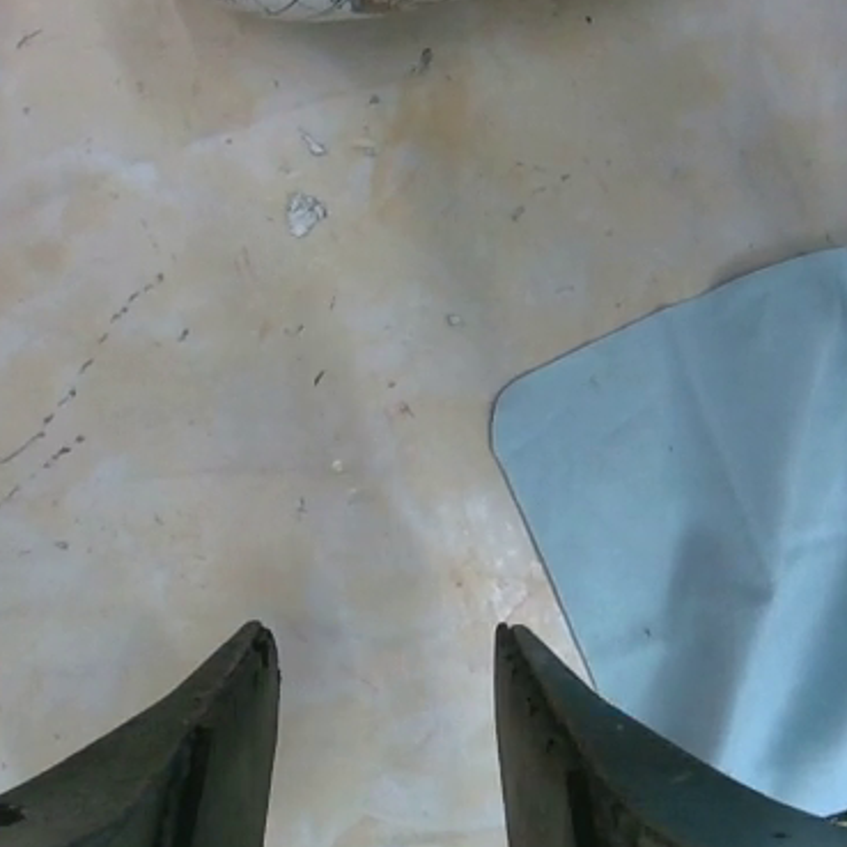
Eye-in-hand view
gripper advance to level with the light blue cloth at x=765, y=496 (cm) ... 6.5
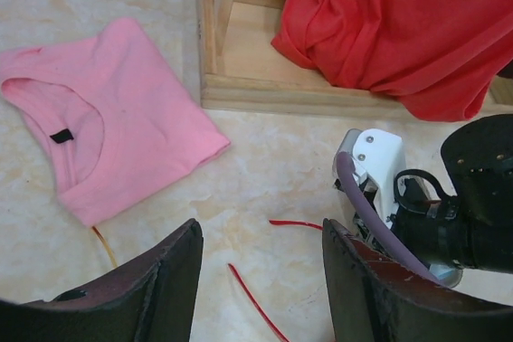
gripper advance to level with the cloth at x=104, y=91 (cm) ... 27.7
